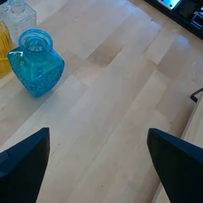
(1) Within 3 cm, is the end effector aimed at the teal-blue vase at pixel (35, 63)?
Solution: no
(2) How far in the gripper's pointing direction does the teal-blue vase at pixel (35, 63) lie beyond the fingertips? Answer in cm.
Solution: 17.6
